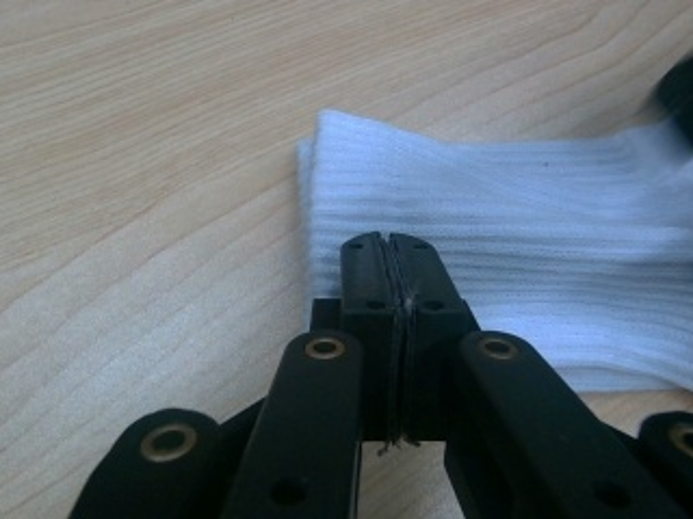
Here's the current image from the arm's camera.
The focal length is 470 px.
is the sock at (551,236) behind the spot at (618,109) depth-wise
Yes or no?
Answer:
no
For this image, determine the depth of the spot at (284,128).
Answer:
~14.3 centimeters
what depth is the spot at (557,104) at
Answer:
~14.9 centimeters
The spot at (544,117) — depth?
Answer:
~14.7 centimeters
